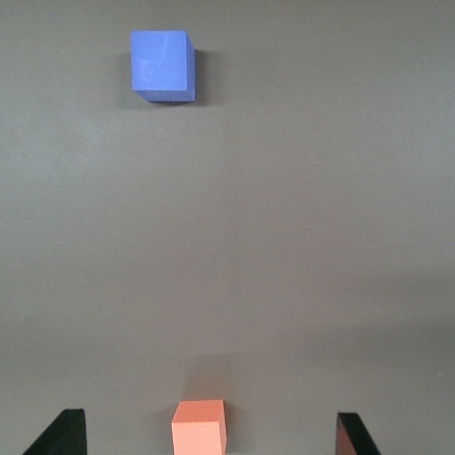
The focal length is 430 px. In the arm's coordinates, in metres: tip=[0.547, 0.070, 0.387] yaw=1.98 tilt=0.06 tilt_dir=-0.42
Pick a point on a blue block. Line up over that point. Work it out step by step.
Blue block: pixel (163, 60)
Where the gripper would land: (243, 265)
Offset right in the image ≈ -0.080 m
Offset up in the image ≈ 0.230 m
Image right, in the arm's axes = (cos(yaw), sin(yaw)) = (cos(1.98), sin(1.98)) = (-0.398, 0.917)
Image up, in the arm's axes = (-sin(yaw), cos(yaw)) = (-0.917, -0.398)
Move = offset right · image right + offset up · image up = -0.080 · (-0.398, 0.917) + 0.230 · (-0.917, -0.398) = (-0.179, -0.165) m
New position = tip + move = (0.547, 0.070) + (-0.179, -0.165) = (0.368, -0.095) m
Distance to move = √((-0.179)² + (-0.165)²) = 0.243 m
Lined up before moving (within 0.02 m)? 0.243 ≥ 0.02, so no
